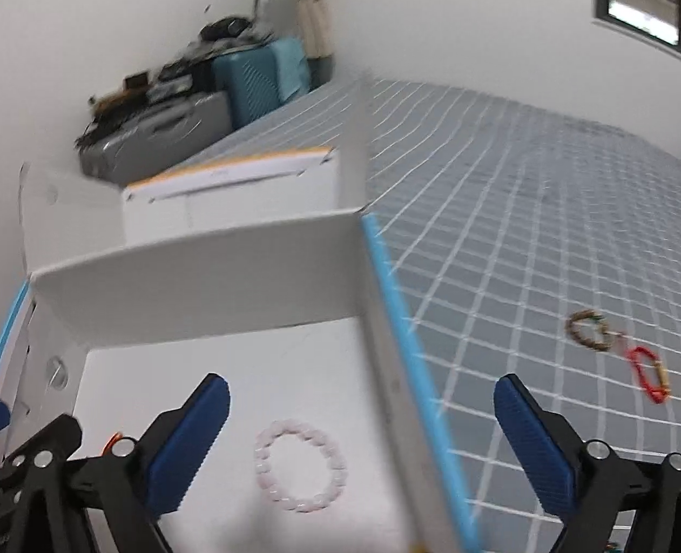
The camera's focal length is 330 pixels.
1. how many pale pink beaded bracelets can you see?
there's one pale pink beaded bracelet.
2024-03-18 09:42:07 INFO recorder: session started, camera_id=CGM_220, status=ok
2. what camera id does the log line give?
it's CGM_220
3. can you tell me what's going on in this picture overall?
an open white box with blue edging sits on a grey surface with a white grid pattern, with beaded jewellery inside it and more lying off to the right. dark gripper fingers with blue pads reach in from the bottom, and luggage is piled up by the white wall at the back.
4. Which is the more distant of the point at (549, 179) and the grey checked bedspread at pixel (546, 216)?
the point at (549, 179)
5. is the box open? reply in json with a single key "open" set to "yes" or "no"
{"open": "yes"}
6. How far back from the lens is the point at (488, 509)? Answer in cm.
17.9 cm
